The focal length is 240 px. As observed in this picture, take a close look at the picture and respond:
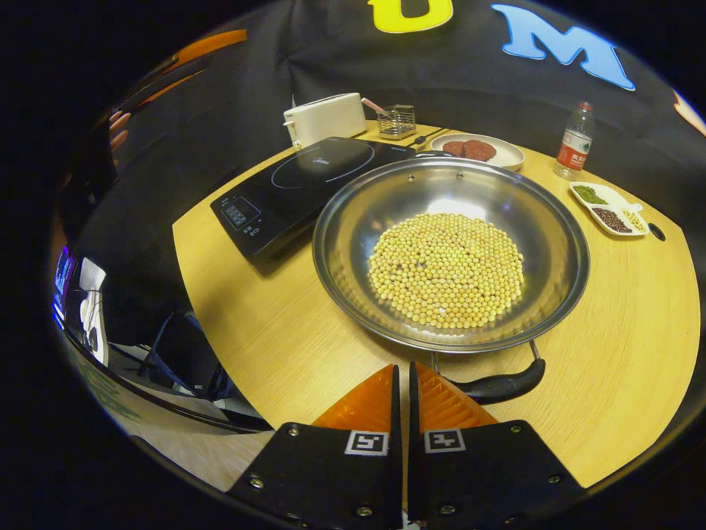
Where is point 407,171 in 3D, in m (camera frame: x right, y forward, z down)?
(0.065, 0.276, -0.138)

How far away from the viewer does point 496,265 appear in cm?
21.9

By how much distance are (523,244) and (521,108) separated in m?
0.494

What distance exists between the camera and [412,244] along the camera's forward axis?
0.868 feet

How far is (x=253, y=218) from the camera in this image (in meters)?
0.319

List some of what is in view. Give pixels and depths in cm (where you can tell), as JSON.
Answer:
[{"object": "induction cooktop", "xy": [293, 191], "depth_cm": 34.5}, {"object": "pot", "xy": [449, 254], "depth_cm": 24.3}, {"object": "white plate", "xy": [507, 156], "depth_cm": 39.5}, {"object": "small wire basket", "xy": [396, 121]}, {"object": "plastic bottle", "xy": [574, 143], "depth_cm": 24.0}, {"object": "white toaster", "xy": [324, 118], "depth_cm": 50.4}]

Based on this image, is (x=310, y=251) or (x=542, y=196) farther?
(x=310, y=251)

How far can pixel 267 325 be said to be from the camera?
253 millimetres

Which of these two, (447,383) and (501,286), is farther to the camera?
(501,286)

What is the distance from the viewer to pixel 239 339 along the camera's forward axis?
24.8cm

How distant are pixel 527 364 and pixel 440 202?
9.63 inches

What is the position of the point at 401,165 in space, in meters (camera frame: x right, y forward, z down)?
(0.057, 0.274, -0.145)

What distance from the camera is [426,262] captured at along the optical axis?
9.62 inches

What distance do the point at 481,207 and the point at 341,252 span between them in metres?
0.190

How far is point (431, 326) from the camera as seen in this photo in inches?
7.80

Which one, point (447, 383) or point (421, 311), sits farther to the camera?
point (421, 311)

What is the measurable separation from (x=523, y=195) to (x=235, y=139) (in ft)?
4.058

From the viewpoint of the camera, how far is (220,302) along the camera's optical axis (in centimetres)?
29.3
